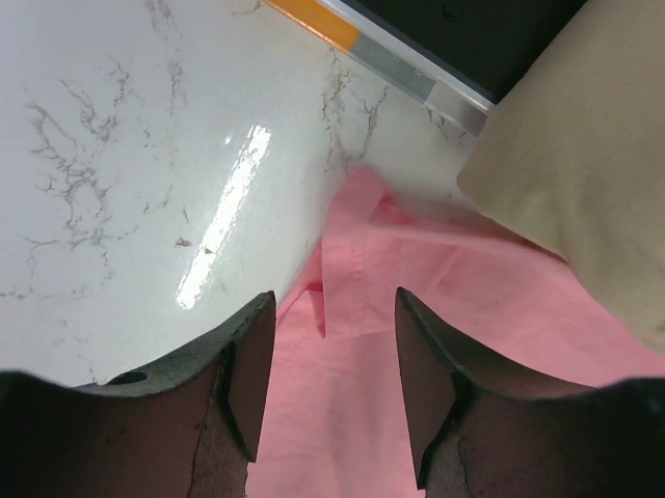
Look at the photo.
In 3D, how far are the fingertips from the pink cloth at (336, 435)? Roughly is fine. -> 16 centimeters
